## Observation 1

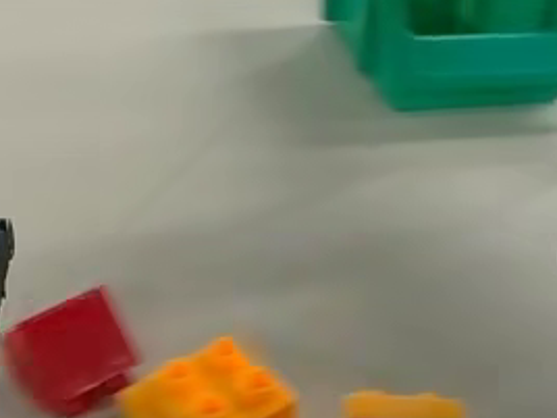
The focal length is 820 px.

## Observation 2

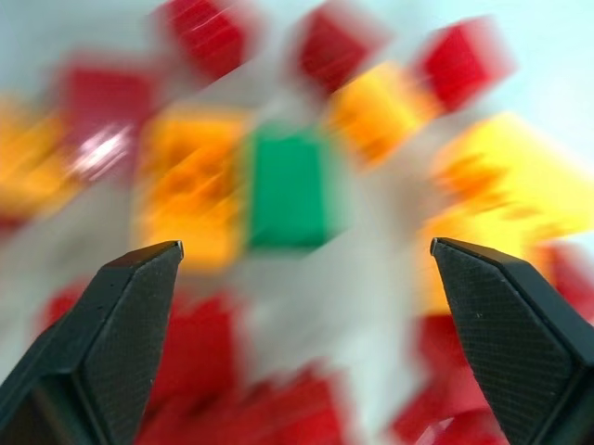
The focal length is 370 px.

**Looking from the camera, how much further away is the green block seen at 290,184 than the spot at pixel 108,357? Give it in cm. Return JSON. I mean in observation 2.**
{"estimate_cm": 6.5}

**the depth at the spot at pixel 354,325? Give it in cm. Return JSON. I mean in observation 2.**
{"estimate_cm": 14.1}

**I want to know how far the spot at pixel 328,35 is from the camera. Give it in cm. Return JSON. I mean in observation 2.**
{"estimate_cm": 15.8}

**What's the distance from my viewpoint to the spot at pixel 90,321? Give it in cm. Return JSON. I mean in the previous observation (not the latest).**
{"estimate_cm": 28.3}

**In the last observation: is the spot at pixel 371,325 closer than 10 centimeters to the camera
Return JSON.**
{"estimate": false}

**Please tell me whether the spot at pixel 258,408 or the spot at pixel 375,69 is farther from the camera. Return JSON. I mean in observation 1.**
{"estimate": "spot at pixel 375,69"}

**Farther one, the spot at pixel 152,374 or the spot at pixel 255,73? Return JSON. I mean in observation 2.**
{"estimate": "spot at pixel 255,73"}

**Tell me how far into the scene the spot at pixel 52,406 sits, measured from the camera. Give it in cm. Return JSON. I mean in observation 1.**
{"estimate_cm": 26.5}

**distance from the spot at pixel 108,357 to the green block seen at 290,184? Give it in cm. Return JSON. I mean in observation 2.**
{"estimate_cm": 8.1}

